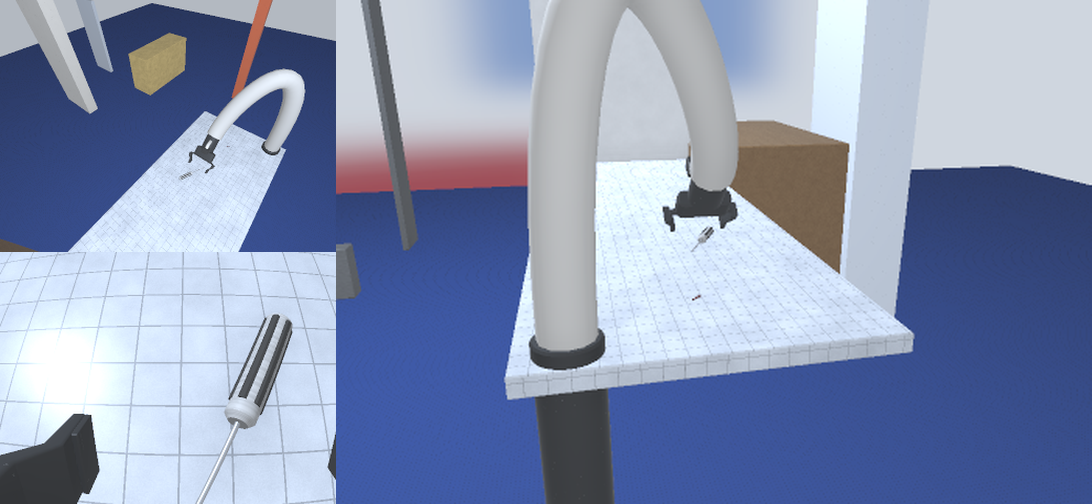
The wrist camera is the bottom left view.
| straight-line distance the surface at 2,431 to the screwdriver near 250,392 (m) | 0.142 |
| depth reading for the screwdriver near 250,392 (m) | 0.142 |
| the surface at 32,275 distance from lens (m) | 0.220 |
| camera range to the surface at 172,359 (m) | 0.174 |
